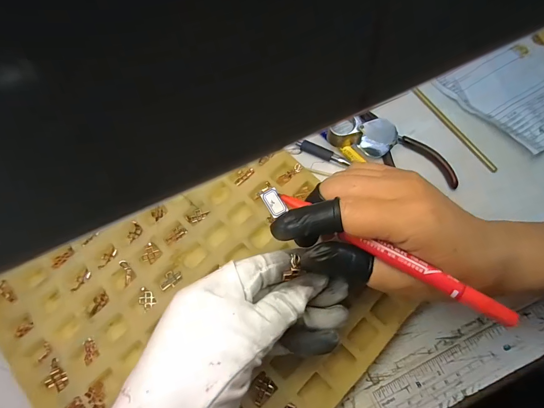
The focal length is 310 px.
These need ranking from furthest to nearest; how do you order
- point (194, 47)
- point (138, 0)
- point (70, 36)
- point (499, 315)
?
point (194, 47), point (138, 0), point (70, 36), point (499, 315)

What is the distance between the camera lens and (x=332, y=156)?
0.911 ft

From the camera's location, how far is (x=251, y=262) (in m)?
0.18

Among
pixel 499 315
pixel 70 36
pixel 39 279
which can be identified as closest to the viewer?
pixel 499 315

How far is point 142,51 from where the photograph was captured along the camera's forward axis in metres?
0.47

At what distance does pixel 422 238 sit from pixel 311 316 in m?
0.08

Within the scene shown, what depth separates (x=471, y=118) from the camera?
0.29 metres

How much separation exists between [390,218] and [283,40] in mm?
439

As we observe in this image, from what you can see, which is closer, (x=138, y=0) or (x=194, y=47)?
(x=138, y=0)

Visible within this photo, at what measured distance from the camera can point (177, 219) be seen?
255mm

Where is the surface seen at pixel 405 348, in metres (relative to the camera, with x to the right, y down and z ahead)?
(0.097, 0.105, 0.224)

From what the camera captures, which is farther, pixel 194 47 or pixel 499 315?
pixel 194 47

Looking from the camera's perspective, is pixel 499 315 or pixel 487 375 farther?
pixel 487 375

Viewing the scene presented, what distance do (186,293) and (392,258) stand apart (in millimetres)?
111

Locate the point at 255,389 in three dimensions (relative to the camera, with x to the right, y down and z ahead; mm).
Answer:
(-11, 129, 215)

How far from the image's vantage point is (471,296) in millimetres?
149

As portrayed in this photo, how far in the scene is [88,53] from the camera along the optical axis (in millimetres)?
424

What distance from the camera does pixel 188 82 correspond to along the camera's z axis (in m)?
0.51

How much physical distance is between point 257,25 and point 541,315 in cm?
50.4

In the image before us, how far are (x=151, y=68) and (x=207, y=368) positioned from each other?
0.47 m

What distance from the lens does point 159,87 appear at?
19.49 inches

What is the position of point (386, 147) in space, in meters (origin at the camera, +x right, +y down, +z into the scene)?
(0.101, -0.049, 0.270)

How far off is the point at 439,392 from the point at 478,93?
0.26m
